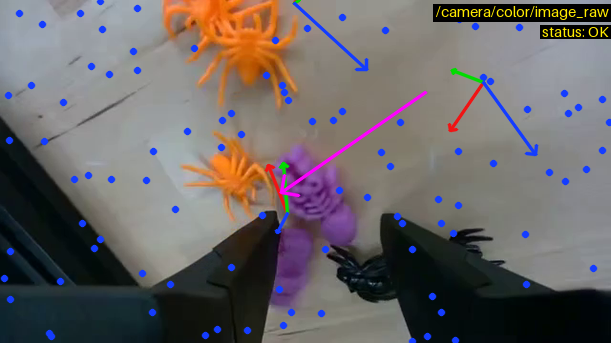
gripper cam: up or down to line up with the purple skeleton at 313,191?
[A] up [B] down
[A]
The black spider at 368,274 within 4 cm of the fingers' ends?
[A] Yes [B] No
[A]
